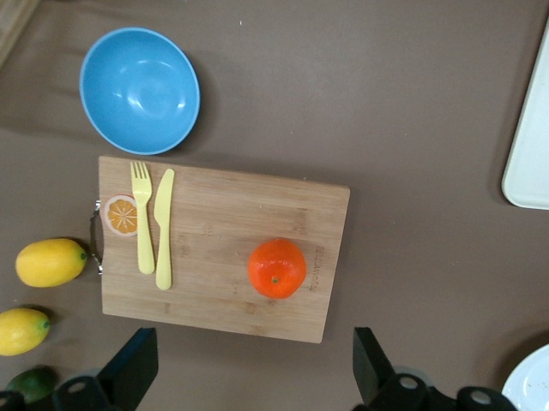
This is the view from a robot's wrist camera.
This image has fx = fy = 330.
> Which is nearer the gripper, the bamboo cutting board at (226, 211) or the orange at (277, 265)?
the orange
